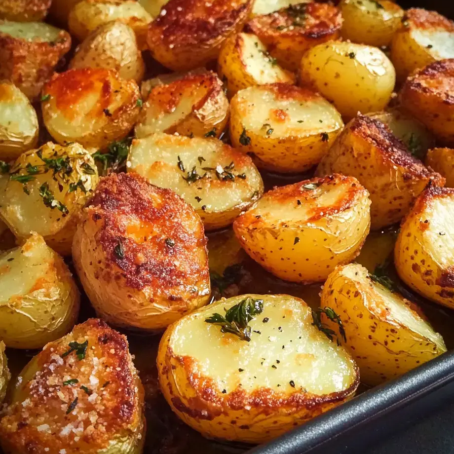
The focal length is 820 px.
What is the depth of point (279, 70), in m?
0.32
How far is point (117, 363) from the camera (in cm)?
23.1
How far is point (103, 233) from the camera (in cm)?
24.4
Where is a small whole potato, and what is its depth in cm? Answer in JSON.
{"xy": [349, 75], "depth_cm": 30.8}
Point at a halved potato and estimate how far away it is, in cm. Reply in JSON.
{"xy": [252, 368], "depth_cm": 23.3}
